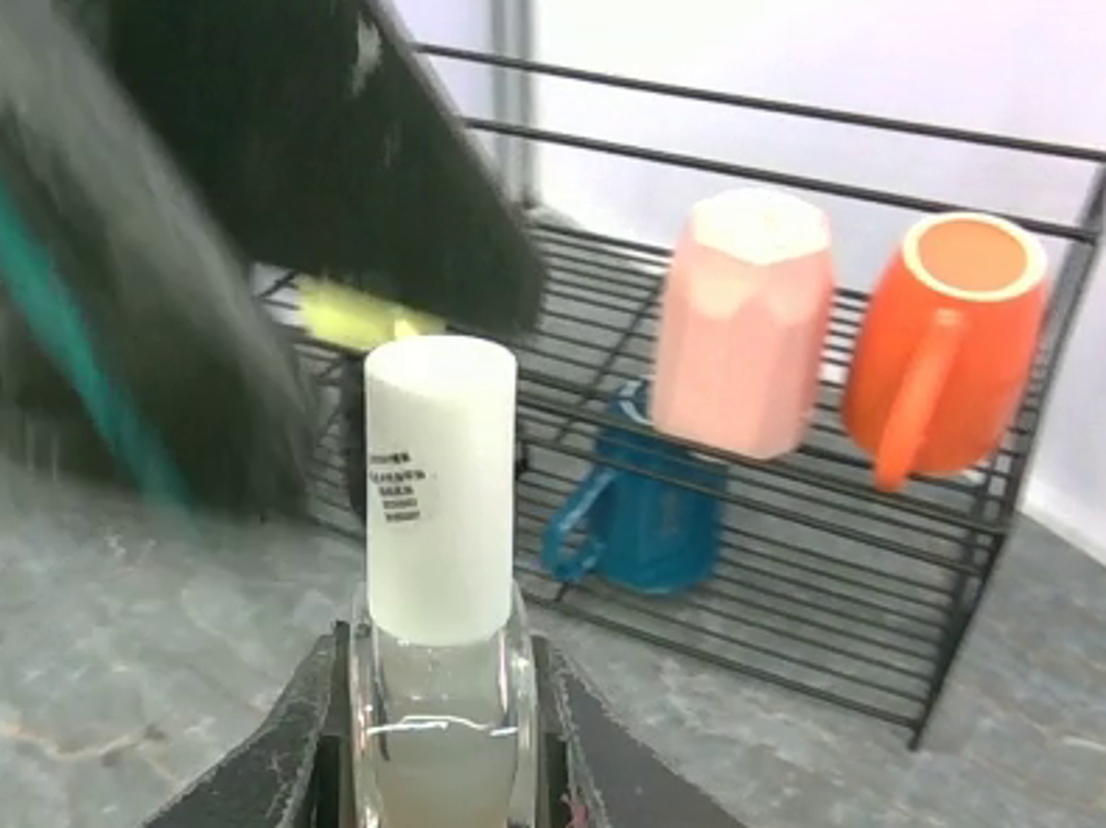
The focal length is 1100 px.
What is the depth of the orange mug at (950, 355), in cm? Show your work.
Actual span ≈ 7.2 cm
Edge pixels: (863, 331), (1025, 377)
Span in pixels = √((1025 − 863)² + (377 − 331)²) = 168 px
Depth = focal length × actual span / span in pixels = 1100 × 7.2 / 168 = 47.1 cm
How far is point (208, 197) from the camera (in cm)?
15.2
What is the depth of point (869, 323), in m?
0.509
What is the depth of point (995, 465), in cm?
62.2
